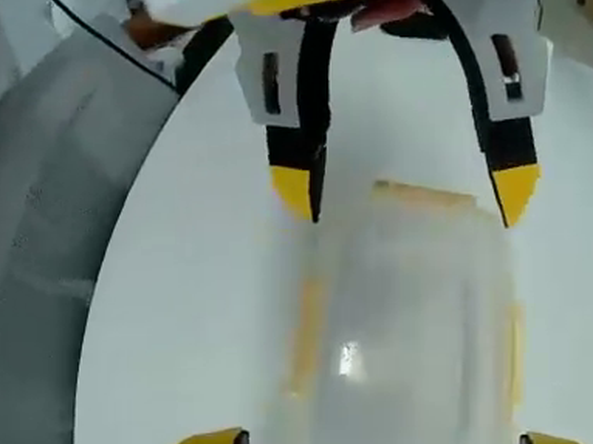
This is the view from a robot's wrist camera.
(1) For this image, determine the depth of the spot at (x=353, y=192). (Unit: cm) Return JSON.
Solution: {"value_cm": 27.0}
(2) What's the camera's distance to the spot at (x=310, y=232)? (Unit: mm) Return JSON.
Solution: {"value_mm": 256}
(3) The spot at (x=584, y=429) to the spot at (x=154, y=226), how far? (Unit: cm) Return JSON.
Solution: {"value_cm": 40.8}
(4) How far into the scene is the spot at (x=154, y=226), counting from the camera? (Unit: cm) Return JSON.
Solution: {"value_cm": 28.2}
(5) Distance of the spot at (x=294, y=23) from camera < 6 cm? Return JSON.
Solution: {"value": false}
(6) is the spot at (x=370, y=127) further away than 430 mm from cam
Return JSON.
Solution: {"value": false}
